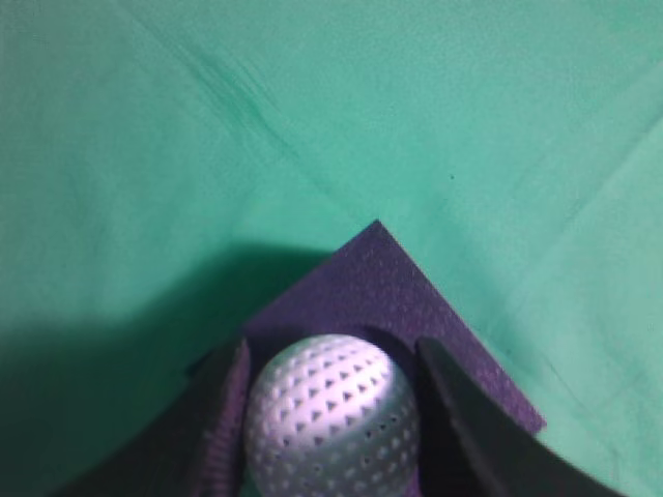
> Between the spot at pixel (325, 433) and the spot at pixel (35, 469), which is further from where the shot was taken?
the spot at pixel (35, 469)
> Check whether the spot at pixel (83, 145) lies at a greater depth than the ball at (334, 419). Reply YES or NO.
YES
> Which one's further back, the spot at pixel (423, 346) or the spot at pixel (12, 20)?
the spot at pixel (12, 20)
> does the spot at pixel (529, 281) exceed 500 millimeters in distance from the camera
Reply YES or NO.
NO
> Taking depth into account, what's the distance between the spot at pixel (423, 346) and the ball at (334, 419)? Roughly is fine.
26 millimeters
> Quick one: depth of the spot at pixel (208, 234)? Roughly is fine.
268 millimeters
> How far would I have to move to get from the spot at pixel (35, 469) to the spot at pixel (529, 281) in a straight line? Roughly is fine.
256 millimeters
